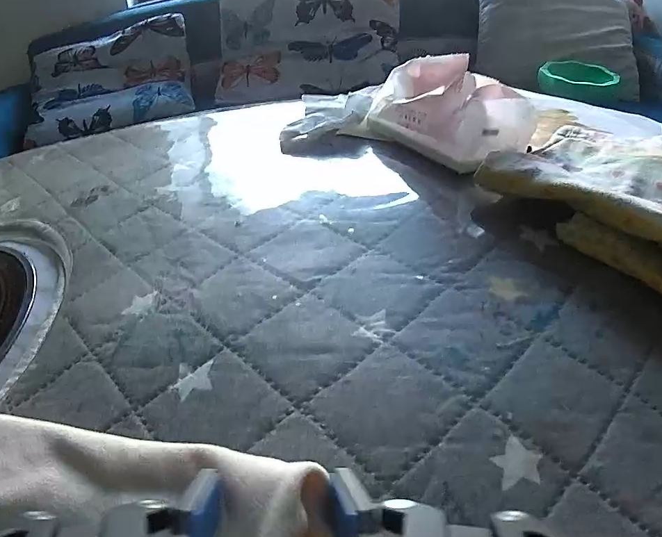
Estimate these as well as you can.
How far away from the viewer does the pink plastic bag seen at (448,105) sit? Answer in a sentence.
The camera sees the pink plastic bag seen at (448,105) at a depth of 14.0 inches.
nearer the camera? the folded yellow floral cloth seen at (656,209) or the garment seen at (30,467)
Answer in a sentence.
The nearer to the camera, of the folded yellow floral cloth seen at (656,209) and the garment seen at (30,467), is the garment.
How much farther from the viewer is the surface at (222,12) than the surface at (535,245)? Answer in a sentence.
The surface at (222,12) is more remote from the camera than the surface at (535,245) by 51.7 inches.
